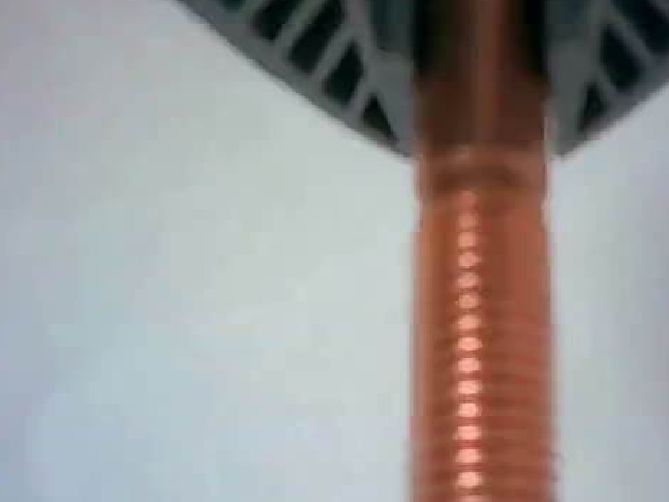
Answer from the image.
Input: the depth at the surface at (295, 154)? [inches]
Output: 6.4 inches.
Input: How far back from the lens is the surface at (41, 330)? [inches]
Output: 7.0 inches.
Input: Looking at this photo, is the surface at (651, 235) farther from the camera than the surface at (317, 475)? Reply YES or NO.
Output: NO.
Input: Between the surface at (143, 419) and the surface at (321, 202), what's the distance? [inches]
Output: 3.4 inches.
Input: Depth estimate for the surface at (36, 279), please. [inches]
Output: 6.8 inches.
